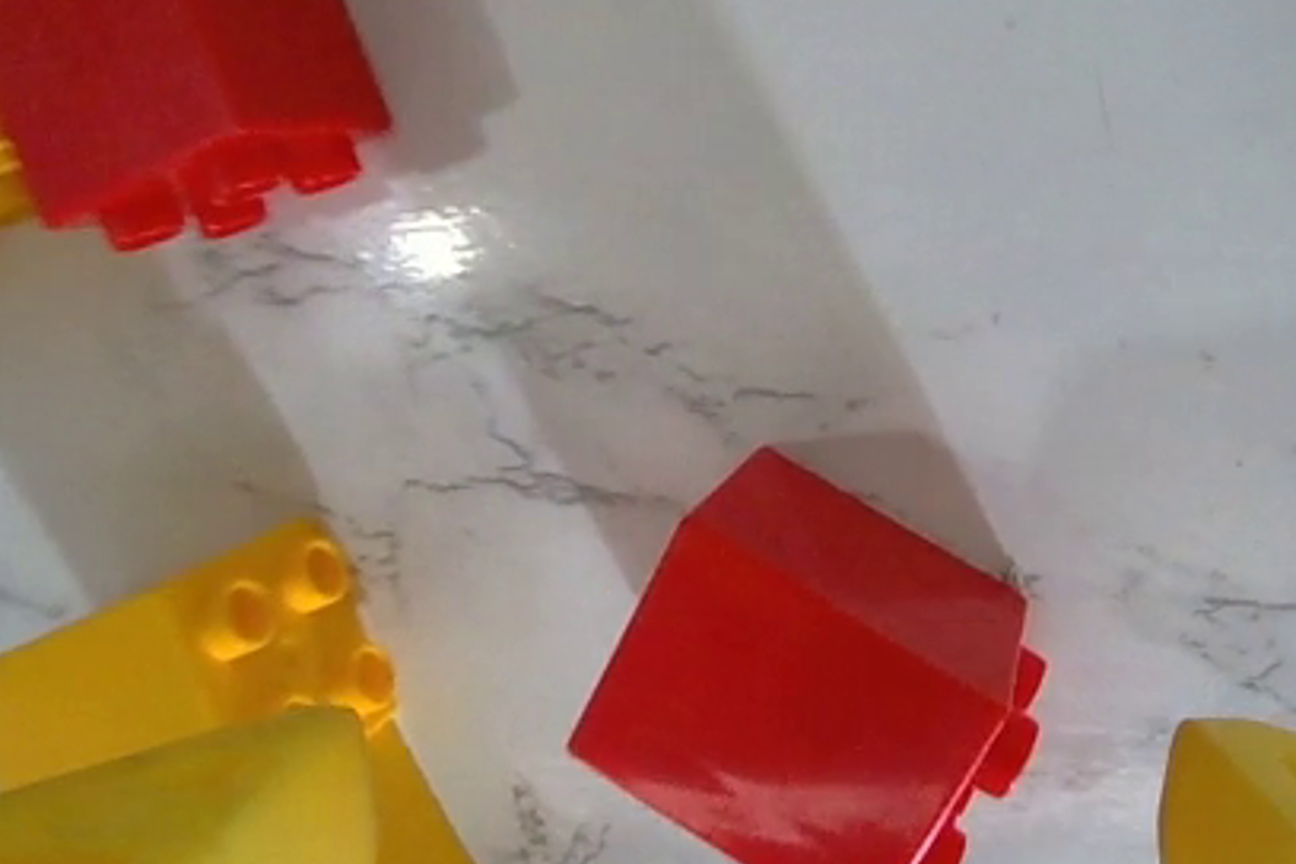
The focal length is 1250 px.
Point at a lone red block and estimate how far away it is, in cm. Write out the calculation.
Position in the image: (811, 687)
Opposite edges: (722, 851), (920, 536)
Span in pixels = √((920 - 722)² + (851 - 536)²) = 372 px
Physical span ≈ 4.2 cm
Distance from the camera = focal length · physical span / span in pixels = 1250 · 4.2 / 372 = 14.1 cm
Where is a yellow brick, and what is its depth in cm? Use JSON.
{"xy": [271, 640], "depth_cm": 16.0}
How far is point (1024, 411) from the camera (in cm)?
15.0
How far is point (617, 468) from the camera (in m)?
0.166
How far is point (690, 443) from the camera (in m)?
0.162
